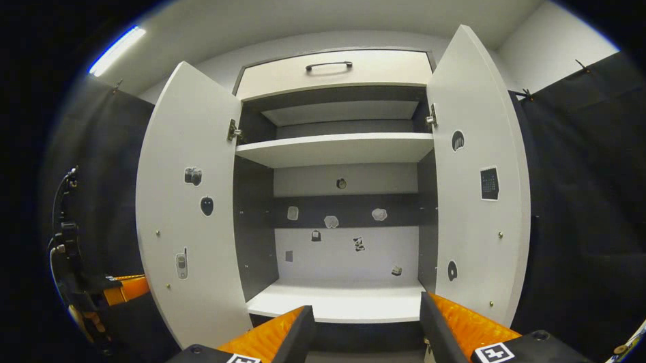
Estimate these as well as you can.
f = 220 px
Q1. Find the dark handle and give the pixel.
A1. <330, 65>

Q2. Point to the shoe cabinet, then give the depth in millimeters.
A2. <338, 149>, 402 mm

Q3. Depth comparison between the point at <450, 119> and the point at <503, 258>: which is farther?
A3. point at <450, 119>

